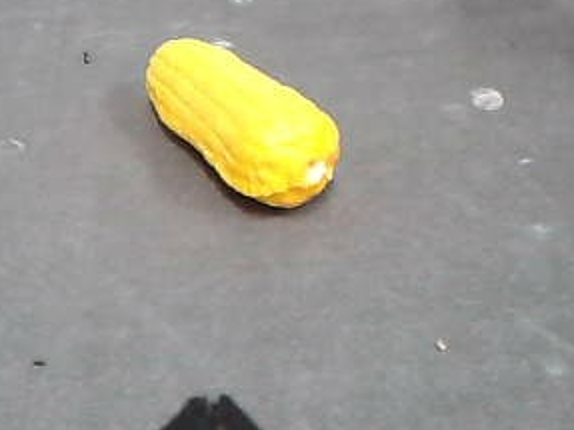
width across the yellow corn cob @ [267, 141]: 1.8 in
distance camera to the yellow corn cob @ [267, 141]: 13.7 in
